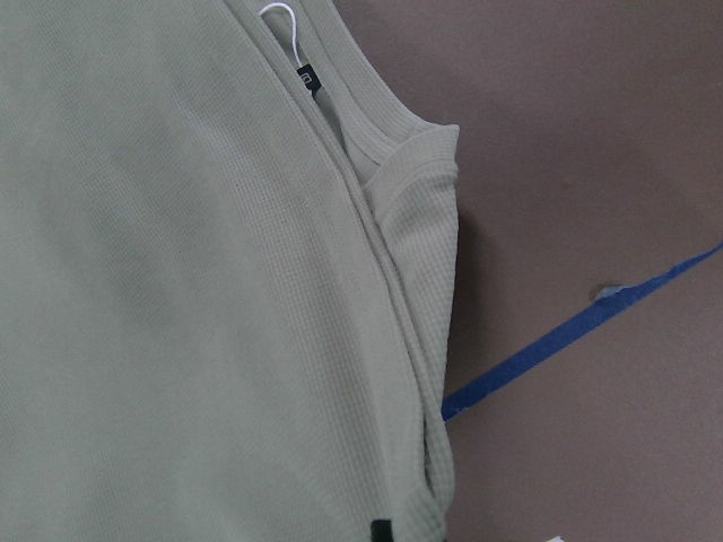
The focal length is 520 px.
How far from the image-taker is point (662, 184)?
0.25 metres

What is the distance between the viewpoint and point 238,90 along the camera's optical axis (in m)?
0.27

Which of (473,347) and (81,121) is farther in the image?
(81,121)

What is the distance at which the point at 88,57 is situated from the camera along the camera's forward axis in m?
0.30

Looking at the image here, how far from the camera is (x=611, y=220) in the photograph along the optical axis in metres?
0.25

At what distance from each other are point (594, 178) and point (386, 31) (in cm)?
13.2

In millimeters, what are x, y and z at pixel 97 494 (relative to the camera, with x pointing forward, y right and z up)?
(299, -152, -129)

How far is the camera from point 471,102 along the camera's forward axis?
270 millimetres

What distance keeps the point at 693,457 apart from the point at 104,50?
0.38 metres

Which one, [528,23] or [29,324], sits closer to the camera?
[528,23]

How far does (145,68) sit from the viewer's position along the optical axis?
0.952 feet

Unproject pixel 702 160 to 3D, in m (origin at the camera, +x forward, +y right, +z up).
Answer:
(0.245, 0.160, 0.051)

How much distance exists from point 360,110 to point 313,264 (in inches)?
3.38

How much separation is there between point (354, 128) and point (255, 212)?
0.07 m

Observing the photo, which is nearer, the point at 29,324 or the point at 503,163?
the point at 503,163

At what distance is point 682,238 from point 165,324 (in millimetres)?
269

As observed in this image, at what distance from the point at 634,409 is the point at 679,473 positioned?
0.04 metres

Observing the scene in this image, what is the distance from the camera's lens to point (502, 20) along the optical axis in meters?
0.27

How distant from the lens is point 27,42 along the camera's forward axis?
1.021ft

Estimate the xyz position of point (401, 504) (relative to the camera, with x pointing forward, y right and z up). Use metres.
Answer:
(0.176, 0.013, -0.079)

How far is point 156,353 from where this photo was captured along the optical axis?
11.58 inches
